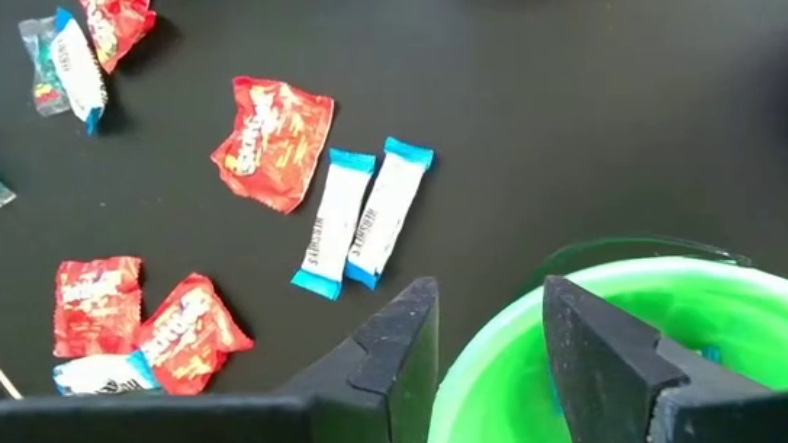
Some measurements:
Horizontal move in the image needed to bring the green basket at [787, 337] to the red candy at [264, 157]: left.
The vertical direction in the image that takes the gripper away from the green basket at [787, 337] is up.
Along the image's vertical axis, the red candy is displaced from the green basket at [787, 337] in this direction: up.
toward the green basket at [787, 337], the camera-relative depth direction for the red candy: closer
